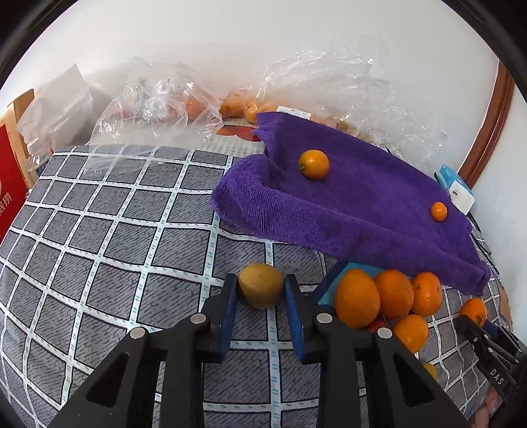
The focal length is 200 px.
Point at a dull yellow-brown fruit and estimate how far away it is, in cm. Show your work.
Position in the image: (260, 282)
Edges: (256, 263), (267, 307)
Apparent size = √((267 - 256)² + (307 - 263)²) = 45 px
Physical size ≈ 2.7 cm
Depth = focal length · physical size / apparent size = 200 · 2.7 / 45 = 12.0 cm
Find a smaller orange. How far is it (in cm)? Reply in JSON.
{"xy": [313, 162], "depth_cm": 19.5}
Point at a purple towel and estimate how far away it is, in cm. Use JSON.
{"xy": [368, 214], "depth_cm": 19.3}
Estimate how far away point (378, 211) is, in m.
0.203
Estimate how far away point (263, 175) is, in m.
0.144
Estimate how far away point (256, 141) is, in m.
0.263
